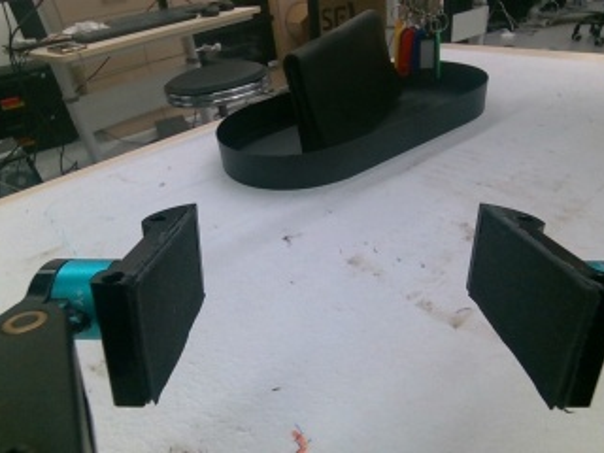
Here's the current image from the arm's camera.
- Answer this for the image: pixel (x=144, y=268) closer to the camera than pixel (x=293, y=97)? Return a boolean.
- true
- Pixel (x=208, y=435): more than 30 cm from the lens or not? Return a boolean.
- false
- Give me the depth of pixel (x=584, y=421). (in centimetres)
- about 15.2 cm
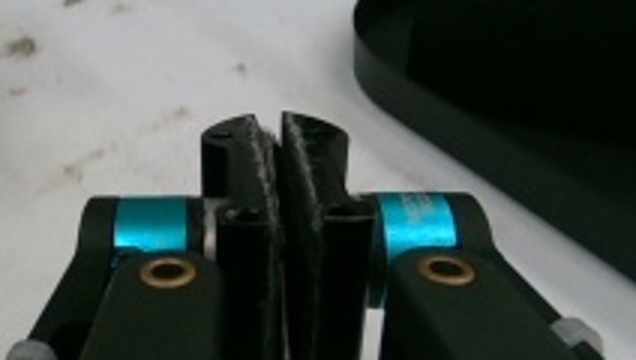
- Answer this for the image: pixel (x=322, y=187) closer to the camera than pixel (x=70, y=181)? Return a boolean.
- true
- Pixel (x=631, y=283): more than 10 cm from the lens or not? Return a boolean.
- true
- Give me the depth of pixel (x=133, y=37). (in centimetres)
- about 41.5 cm
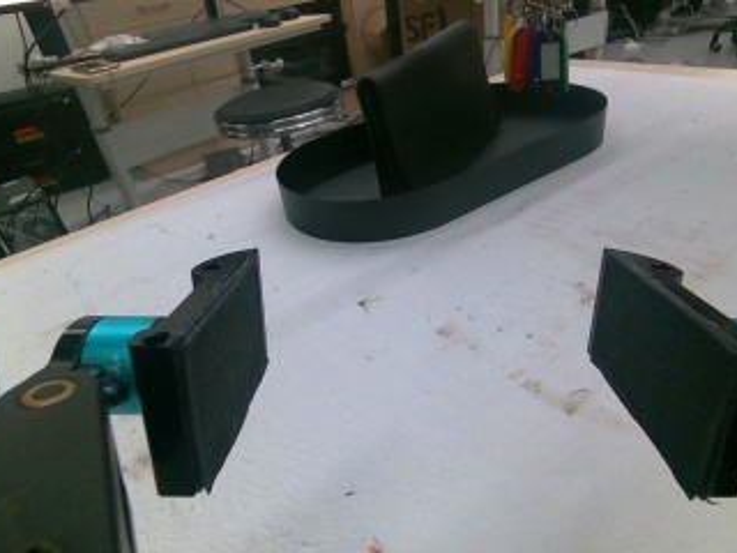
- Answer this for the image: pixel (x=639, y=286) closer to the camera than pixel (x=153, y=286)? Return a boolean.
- true
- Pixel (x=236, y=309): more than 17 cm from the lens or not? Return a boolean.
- false
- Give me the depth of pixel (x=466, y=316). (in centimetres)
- about 25.0 cm
